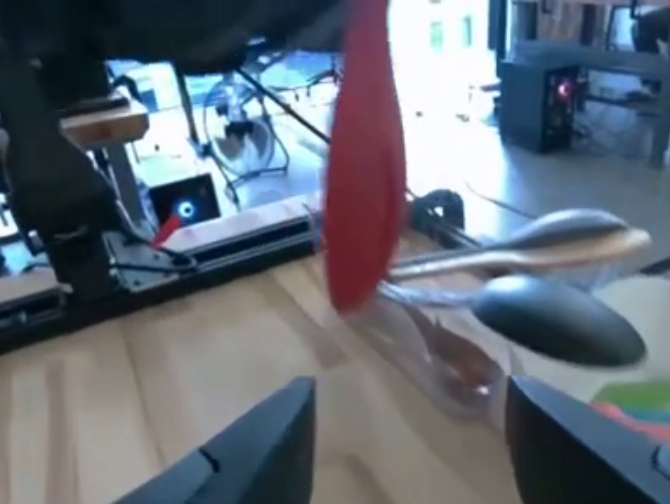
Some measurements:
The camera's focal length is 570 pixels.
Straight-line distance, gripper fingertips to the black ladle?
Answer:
about 19.3 centimeters
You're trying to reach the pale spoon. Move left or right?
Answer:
right
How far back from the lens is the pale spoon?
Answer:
about 38.7 centimeters
